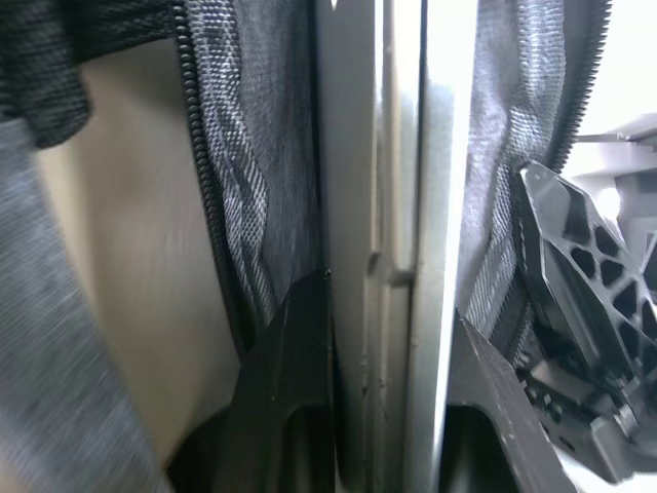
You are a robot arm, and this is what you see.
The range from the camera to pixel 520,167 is 11.1 centimetres.
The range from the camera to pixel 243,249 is 8.7 centimetres.
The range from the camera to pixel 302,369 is 6.2 centimetres.
